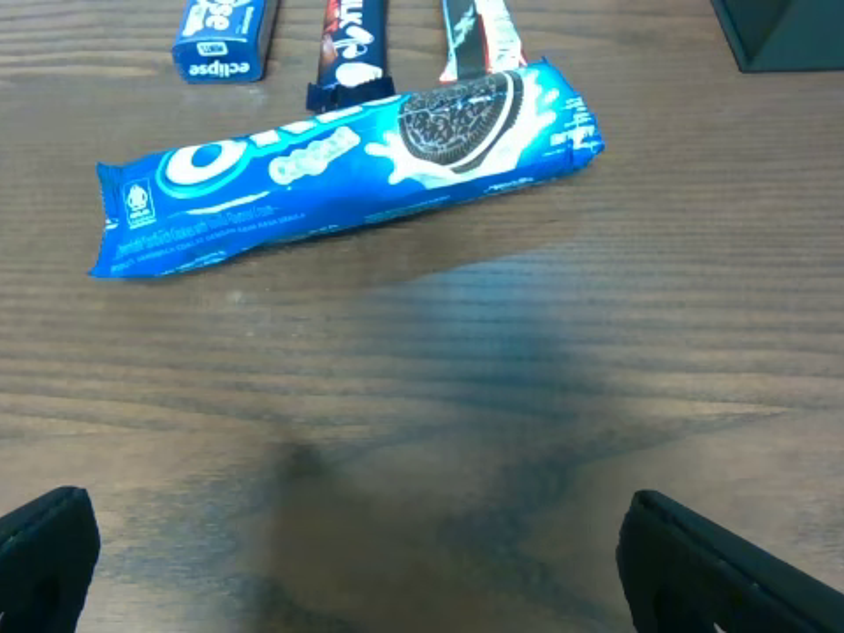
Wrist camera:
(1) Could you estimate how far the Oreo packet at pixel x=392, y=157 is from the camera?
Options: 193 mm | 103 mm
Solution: 193 mm
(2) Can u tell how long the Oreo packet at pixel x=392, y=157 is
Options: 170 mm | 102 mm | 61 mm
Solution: 170 mm
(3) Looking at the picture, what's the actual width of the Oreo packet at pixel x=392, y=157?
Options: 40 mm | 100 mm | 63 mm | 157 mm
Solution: 40 mm
